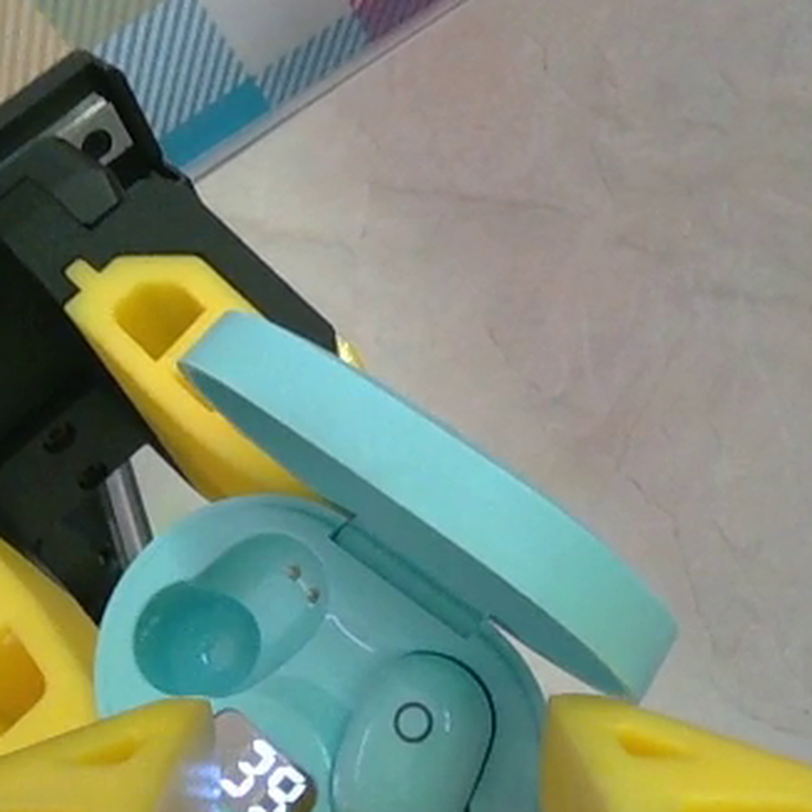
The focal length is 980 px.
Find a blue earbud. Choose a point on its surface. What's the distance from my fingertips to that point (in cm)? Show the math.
Where the fingertips would meet: at (376, 748), depth ≈ 9.3 cm
Blue earbud: at (418, 736), depth ≈ 10.5 cm
Ahead = object depth − fingertip depth = 10.5 − 9.3 = 1.2 cm
Right of the fingertips ≈ 0.5 cm
Down from the fingertips ≈ 0.3 cm
Straight-line distance = √(ahead² + right² + down²) = √(1.2² + 0.5² + 0.3²) = 1.3 cm
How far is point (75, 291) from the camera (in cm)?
13.6
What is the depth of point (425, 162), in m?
0.579
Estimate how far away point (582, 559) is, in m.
0.083
